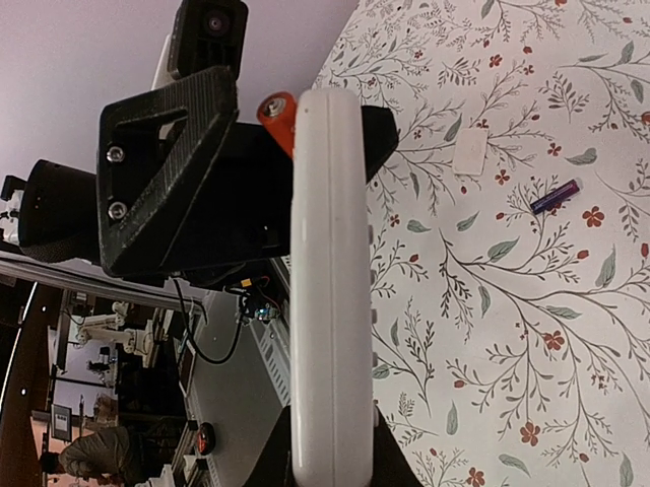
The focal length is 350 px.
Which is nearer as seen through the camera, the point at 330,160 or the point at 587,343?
the point at 330,160

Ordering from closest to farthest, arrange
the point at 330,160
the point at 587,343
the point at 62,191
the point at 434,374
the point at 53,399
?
the point at 330,160, the point at 62,191, the point at 587,343, the point at 434,374, the point at 53,399

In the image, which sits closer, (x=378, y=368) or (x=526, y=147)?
(x=526, y=147)

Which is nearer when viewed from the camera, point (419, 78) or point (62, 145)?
point (419, 78)

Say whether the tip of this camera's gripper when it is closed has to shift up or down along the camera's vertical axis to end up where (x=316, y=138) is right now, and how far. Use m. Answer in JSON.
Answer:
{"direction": "up", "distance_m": 0.076}

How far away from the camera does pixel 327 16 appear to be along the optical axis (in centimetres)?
60.0

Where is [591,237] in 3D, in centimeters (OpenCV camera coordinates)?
(19.4, -0.3, 20.3)

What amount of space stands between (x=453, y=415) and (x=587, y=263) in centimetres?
16.7

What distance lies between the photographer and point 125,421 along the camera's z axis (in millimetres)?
2705

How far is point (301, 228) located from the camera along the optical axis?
70 mm

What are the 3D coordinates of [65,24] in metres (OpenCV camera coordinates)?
(-0.469, -0.390, 0.414)

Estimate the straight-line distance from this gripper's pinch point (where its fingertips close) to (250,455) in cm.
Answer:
53.8

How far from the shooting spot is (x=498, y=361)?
24.4cm

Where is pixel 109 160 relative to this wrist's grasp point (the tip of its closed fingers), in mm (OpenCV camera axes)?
(-81, -82, 14)

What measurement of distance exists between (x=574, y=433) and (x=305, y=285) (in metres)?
0.246

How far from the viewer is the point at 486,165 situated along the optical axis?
0.294 meters

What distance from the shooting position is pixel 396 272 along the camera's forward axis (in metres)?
0.358

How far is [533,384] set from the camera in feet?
0.704

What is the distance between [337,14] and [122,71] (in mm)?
436

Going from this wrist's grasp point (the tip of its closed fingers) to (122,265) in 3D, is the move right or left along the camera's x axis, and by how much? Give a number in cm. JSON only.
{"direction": "left", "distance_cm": 7.2}

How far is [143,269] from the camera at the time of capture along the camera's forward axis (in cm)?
11.1

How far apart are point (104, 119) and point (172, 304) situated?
770 millimetres

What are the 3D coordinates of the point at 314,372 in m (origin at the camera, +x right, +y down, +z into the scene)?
(-0.002, 0.025, 0.062)

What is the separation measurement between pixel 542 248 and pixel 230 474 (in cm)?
65.6

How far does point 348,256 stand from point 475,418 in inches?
10.12

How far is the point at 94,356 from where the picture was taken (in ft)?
10.917

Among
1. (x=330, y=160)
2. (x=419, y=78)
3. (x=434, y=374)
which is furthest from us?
(x=419, y=78)
